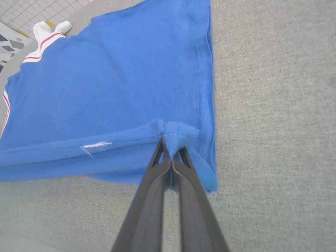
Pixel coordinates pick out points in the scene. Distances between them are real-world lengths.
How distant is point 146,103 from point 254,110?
115 millimetres

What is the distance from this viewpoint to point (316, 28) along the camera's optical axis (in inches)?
5.80

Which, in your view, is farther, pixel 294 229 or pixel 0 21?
pixel 0 21

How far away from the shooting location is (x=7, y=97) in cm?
38.3

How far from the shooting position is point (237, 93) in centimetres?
16.2

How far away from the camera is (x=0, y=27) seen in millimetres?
992

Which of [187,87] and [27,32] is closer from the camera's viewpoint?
[187,87]

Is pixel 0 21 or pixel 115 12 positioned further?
pixel 0 21

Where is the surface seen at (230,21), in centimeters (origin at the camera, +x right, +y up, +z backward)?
(6.8, 11.3, -18.5)

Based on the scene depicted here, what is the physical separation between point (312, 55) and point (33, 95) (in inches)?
16.98

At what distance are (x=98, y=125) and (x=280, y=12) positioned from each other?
0.787 ft

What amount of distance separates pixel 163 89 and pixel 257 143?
11.1 centimetres

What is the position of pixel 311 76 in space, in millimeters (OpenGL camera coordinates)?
(118, 41, -141)

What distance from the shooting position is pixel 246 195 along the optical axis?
0.476ft

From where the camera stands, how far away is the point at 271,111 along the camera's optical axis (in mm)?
148

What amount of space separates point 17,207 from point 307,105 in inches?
17.31

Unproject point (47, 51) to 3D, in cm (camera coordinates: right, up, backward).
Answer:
(-25.0, 15.4, -34.5)

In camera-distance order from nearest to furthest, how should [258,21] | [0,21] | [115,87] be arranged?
1. [258,21]
2. [115,87]
3. [0,21]

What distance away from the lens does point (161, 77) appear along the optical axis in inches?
8.01

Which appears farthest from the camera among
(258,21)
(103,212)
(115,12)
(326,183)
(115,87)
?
(115,12)

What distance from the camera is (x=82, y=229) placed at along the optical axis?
0.716 ft

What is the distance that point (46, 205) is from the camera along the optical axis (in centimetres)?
25.5
